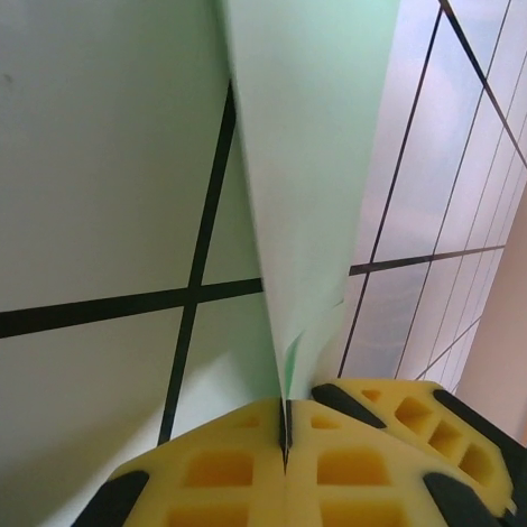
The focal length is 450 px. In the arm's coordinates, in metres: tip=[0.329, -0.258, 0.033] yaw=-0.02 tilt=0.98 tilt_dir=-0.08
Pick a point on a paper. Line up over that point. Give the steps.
Paper: pixel (304, 157)
Going straight down, the gripper lands at: (204, 378)
Offset right in the picture ≈ 0.040 m
Offset up in the picture ≈ 0.044 m
Picture right, in the arm's axes = (cos(yaw), sin(yaw)) = (cos(-0.02), sin(-0.02)) = (1.000, -0.020)
Picture up, in the arm's axes = (-sin(yaw), cos(yaw)) = (0.020, 1.000)
Move = offset right × picture right + offset up × picture up = 0.040 × (1.000, -0.020) + 0.044 × (0.020, 1.000) = (0.041, 0.043) m
Target = tip + move = (0.329, -0.258) + (0.041, 0.043) = (0.370, -0.215) m
Length of the move = √(0.041² + 0.043²) = 0.059 m
Lined up already (within 0.02 m)? 0.059 ≥ 0.02, so no
